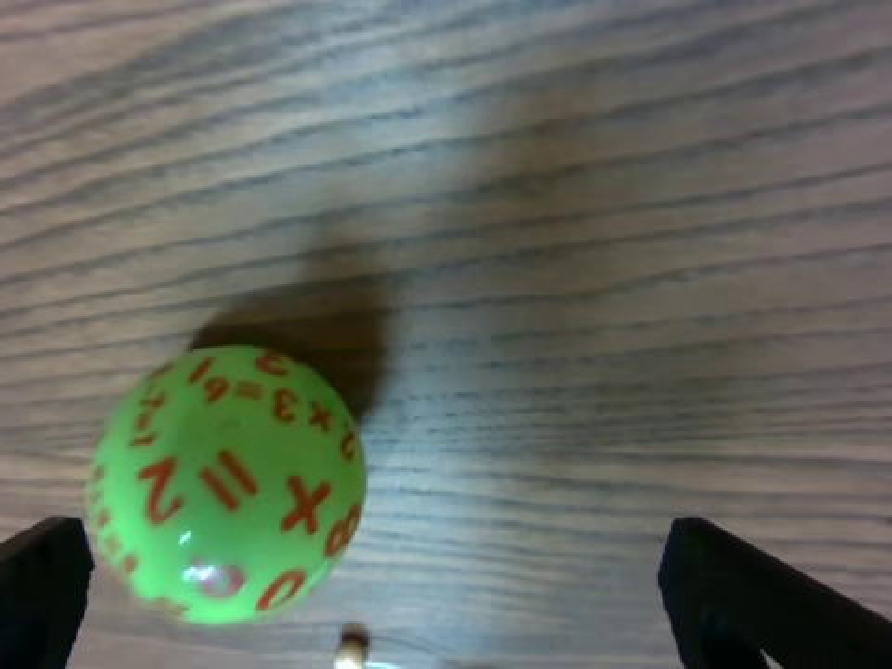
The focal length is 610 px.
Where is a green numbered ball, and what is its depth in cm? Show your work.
Pixel: (229, 474)
Opposite edges: (183, 619), (272, 351)
Size in pixels = sqrt((272 - 183)**2 + (619 - 351)**2) = 282 px
Actual size ~ 6.0 cm
Distance from the camera = focal length * actual size / size in pixels = 610 * 6.0 / 282 = 13.0 cm
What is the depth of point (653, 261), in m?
0.14
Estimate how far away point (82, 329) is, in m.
0.18
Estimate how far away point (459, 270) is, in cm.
15.3
